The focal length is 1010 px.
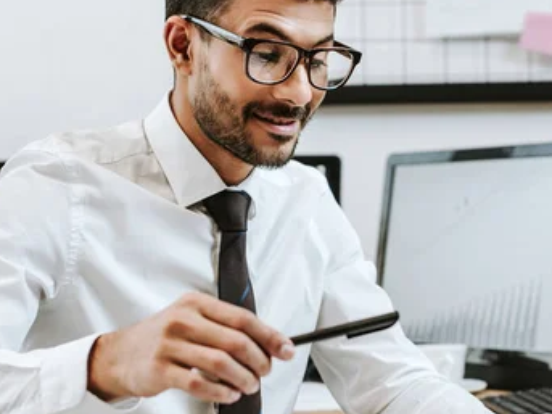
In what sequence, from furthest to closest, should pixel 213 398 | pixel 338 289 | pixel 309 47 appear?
pixel 338 289, pixel 309 47, pixel 213 398

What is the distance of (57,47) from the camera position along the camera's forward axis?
2.05 m

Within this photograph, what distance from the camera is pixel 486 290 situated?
170 cm

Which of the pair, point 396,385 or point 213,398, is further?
point 396,385

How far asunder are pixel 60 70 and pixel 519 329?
105 centimetres

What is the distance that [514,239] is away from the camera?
1.69m

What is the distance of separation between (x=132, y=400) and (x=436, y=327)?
3.25 feet

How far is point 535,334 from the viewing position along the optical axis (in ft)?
5.33

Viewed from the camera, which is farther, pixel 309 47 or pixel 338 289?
pixel 338 289

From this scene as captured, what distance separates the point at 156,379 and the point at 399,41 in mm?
1297

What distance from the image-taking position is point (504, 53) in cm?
189

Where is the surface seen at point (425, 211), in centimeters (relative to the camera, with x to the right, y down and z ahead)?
(27, 1, 179)

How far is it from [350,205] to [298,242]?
677 millimetres

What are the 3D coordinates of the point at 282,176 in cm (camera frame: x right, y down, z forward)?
(1, -4, 136)

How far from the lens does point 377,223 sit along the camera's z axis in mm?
1959

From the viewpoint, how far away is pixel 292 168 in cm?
140

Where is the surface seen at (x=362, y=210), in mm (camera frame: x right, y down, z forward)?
(171, 6, 1968)

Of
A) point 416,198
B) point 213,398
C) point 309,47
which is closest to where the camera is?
point 213,398

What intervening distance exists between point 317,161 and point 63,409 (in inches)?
41.5

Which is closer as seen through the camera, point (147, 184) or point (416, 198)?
point (147, 184)

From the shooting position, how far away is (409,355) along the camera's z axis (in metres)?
1.29

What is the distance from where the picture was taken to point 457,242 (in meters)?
1.75

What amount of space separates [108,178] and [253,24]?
0.78 ft
